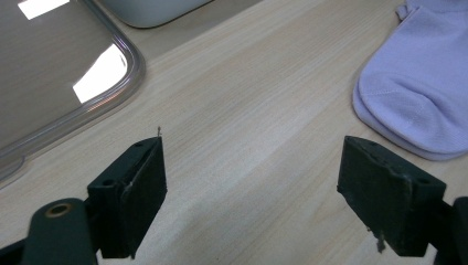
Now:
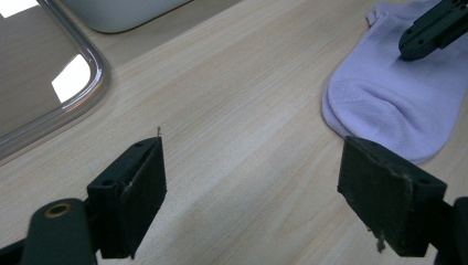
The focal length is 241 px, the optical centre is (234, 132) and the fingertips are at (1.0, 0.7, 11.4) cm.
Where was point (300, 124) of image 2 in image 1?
[331, 116]
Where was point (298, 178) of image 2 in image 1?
[329, 169]
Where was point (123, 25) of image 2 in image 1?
[156, 20]
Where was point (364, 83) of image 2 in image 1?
[397, 76]
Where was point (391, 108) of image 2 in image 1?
[425, 101]
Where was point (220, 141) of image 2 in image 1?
[252, 132]
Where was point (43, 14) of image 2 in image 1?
[80, 11]
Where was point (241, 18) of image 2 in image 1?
[269, 13]
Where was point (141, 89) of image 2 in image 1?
[175, 81]
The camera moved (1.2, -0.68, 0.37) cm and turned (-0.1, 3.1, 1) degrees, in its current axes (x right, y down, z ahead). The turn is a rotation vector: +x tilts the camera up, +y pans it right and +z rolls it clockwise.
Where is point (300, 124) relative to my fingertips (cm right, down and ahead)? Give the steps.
Match in image 1: (331, 116)
Lens distortion: small
Without the rotation = (331, 116) rotated by (0.1, -3.1, -1) degrees = (316, 114)
Disparity in x = 316 − 300 = 16 px
Pixels from centre = 316 − 234 = 82 px
Depth = (focal length × move right − pixels from centre × move ahead) ÷ disparity = (241 × 1.2 − 82 × 0.37) ÷ 16 = (289.2 − 30.34) ÷ 16 = 258.86 ÷ 16 = 16.2 cm
Right of the camera = (x − centre x) × depth ÷ focal length = (300 − 234) × 16.2 ÷ 241 = 4.4 cm
Down from the camera = (y − centre y) × depth ÷ focal length = (124 − 132) × 16.2 ÷ 241 = -0.5 cm
From the fingertips = (right, down, depth) − fingertips = (4.4, -0.5, 16.2) − (1.0, 0.7, 11.4) = (3.4, -1.2, 4.8) cm
Would the fingertips close on that exact spot? no
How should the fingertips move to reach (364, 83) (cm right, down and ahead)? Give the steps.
Match in image 1: (397, 76)
Lens distortion: small
Without the rotation = (397, 76) rotated by (0.1, -3.1, -1) degrees = (378, 75)
Disparity in x = 378 − 364 = 14 px
Pixels from centre = 378 − 234 = 144 px
Depth = (focal length × move right − pixels from centre × move ahead) ÷ disparity = (241 × 1.2 − 144 × 0.37) ÷ 14 = (289.2 − 53.28) ÷ 14 = 235.92 ÷ 14 = 16.9 cm
Right of the camera ≈ 9.3 cm
Down from the camera ≈ -3.5 cm
From the fingertips = (right, down, depth) − fingertips = (9.3, -3.5, 16.9) − (1.0, 0.7, 11.4) = (8.3, -4.2, 5.5) cm
Would the fingertips close on that exact spot? no
